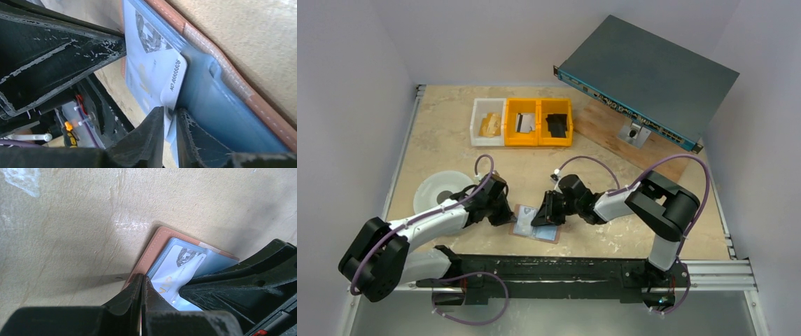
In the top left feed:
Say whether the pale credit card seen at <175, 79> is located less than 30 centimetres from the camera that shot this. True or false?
true

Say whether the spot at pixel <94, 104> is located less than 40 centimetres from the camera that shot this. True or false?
true

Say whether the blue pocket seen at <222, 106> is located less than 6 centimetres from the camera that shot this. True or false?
false

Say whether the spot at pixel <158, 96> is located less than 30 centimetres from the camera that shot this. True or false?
true

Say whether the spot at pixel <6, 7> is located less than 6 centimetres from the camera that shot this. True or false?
false

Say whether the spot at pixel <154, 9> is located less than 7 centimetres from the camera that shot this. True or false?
false

